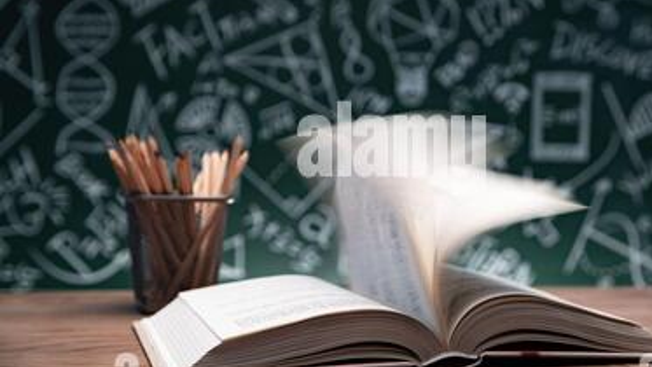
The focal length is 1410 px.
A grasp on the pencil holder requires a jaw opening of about 0.079 meters.
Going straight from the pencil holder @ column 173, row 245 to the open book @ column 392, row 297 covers 0.240 meters.
